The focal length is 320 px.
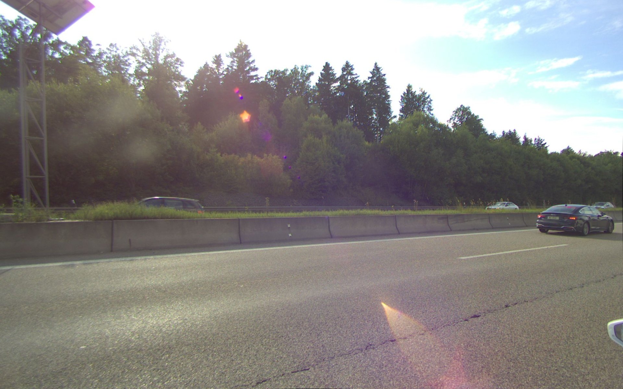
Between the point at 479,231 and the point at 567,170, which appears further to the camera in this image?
the point at 567,170

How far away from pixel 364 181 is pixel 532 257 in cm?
3836

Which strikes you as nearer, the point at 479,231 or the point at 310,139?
the point at 479,231

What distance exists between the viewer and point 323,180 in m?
39.0

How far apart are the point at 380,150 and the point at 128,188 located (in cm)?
3119

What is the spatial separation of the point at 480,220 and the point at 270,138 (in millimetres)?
42040

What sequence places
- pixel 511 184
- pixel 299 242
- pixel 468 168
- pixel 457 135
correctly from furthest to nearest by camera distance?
1. pixel 511 184
2. pixel 457 135
3. pixel 468 168
4. pixel 299 242

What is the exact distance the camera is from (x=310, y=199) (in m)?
38.8

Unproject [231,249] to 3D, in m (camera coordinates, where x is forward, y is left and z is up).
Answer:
(8.68, 2.23, -1.37)

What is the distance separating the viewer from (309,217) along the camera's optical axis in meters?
11.8

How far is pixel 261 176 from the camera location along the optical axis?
121 feet

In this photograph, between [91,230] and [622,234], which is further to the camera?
[622,234]

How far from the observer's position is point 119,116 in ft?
86.1

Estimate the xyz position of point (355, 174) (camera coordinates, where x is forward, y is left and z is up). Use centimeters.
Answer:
(4535, -588, 309)

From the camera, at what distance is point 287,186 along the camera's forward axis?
37462mm

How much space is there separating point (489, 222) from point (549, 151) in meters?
65.3

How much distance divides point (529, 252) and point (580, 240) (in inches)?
192

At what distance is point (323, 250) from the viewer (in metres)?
8.78

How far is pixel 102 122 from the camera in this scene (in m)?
25.4

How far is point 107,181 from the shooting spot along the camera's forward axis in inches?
1166

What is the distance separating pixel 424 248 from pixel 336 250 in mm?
2640

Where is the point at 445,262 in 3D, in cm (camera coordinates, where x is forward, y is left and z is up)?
(747, -307, -147)

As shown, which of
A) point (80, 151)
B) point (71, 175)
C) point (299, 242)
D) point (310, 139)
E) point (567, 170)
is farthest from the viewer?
point (567, 170)
